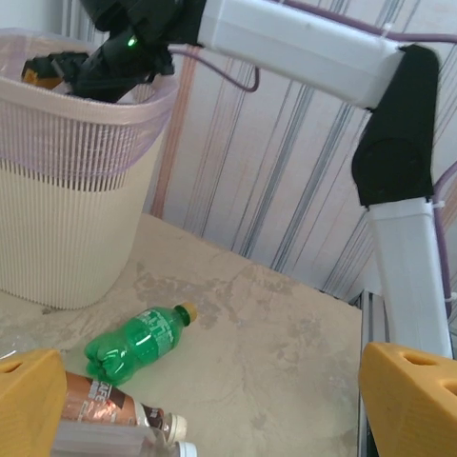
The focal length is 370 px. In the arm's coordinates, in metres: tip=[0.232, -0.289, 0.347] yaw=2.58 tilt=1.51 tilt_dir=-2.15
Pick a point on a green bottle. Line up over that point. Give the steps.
Green bottle: pixel (138, 344)
Spot straight below the gripper: below the picture
Error right in the picture ≈ -0.019 m
Error up in the picture ≈ 0.244 m
Picture right, in the arm's axes = (cos(yaw), sin(yaw)) = (cos(2.58), sin(2.58)) = (-0.846, 0.533)
Picture up, in the arm's axes = (-sin(yaw), cos(yaw)) = (-0.533, -0.846)
Move = error right × picture right + error up × picture up = -0.019 × (-0.846, 0.533) + 0.244 × (-0.533, -0.846) = (-0.114, -0.217) m
Target = tip + move = (0.232, -0.289) + (-0.114, -0.217) = (0.118, -0.506) m
Length of the move = √((-0.114)² + (-0.217)²) = 0.245 m
Lined up before moving (within 0.02 m)? 0.245 ≥ 0.02, so no
